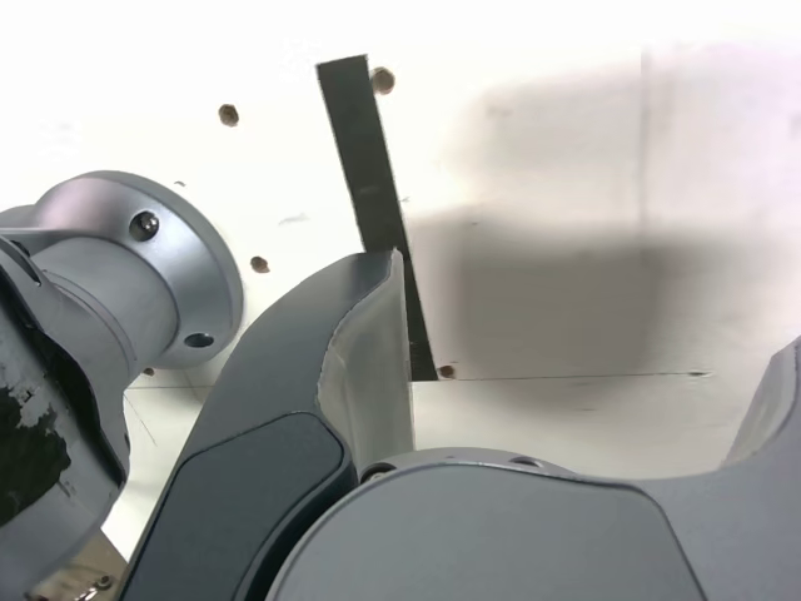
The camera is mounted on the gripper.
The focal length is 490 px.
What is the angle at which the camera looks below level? 57°
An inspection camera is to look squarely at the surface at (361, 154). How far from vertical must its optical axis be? 0°
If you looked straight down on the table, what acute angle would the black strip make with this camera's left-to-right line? 77°
